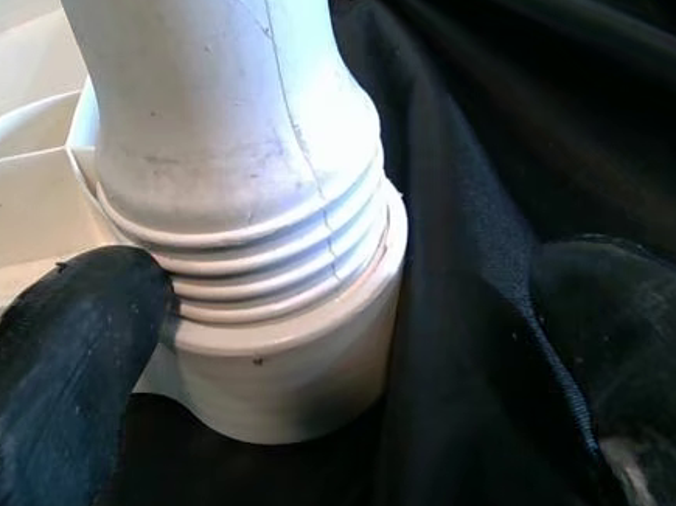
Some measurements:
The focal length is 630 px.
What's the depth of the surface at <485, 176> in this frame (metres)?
0.149m, roughly.
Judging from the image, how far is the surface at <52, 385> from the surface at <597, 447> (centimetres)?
My estimate is 6.7cm.
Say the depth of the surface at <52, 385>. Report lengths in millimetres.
Maybe 63mm.
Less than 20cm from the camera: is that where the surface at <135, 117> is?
yes
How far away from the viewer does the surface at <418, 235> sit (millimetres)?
The surface at <418, 235> sits about 125mm away.
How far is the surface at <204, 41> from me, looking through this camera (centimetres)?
About 7.3cm.
